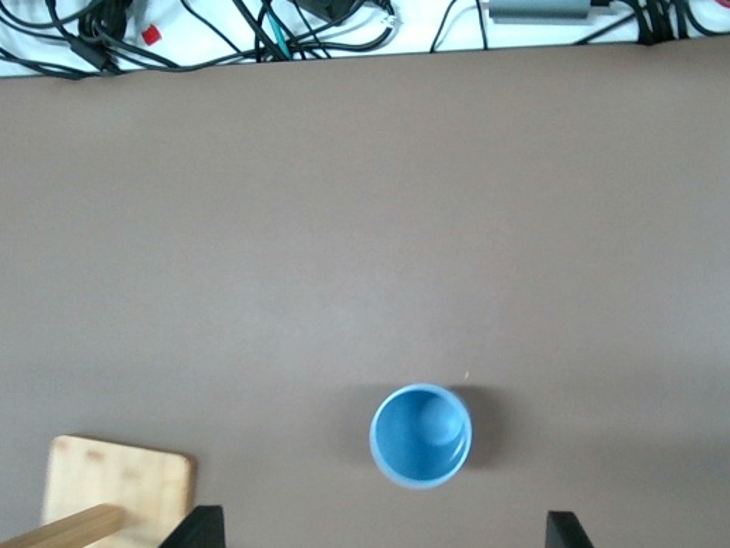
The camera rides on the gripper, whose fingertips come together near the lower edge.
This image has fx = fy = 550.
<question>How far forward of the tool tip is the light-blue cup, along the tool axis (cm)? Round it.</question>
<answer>Approx. 36 centimeters</answer>
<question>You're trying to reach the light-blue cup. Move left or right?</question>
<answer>Right</answer>
